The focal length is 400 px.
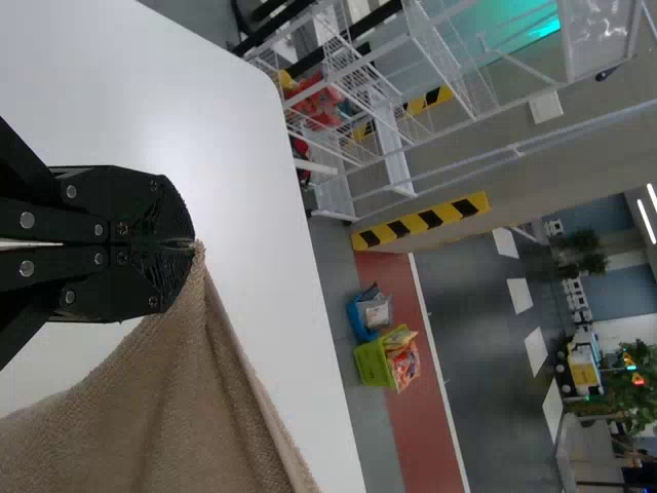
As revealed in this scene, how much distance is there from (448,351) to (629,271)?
38.010 feet

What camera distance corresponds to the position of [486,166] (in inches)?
77.75

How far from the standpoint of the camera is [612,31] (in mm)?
1209

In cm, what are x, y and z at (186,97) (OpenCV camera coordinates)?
(-16.9, -17.4, 47.9)

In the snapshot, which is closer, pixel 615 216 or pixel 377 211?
pixel 377 211

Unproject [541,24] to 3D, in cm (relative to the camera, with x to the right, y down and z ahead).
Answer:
(97.8, -100.0, 182.5)

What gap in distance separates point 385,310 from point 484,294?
299.7 cm

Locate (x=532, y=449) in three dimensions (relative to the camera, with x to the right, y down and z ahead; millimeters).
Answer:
(2341, 2370, 4568)

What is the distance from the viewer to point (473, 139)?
2051 mm

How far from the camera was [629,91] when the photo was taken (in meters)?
1.680

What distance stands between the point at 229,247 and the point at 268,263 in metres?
0.064

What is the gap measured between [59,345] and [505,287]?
6274mm

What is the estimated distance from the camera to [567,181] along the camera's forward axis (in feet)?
5.955

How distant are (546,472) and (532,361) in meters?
1.602

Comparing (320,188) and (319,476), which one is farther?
(320,188)

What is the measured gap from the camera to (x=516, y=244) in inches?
311.59

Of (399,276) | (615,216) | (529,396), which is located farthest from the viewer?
(615,216)

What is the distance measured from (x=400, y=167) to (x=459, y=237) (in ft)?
3.007

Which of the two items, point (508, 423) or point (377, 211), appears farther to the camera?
point (508, 423)

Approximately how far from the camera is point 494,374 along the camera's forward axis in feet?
13.671

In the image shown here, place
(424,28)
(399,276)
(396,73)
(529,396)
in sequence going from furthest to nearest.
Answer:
(529,396) → (399,276) → (396,73) → (424,28)

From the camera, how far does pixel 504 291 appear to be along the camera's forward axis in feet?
18.773

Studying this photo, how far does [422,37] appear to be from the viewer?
3.767 ft
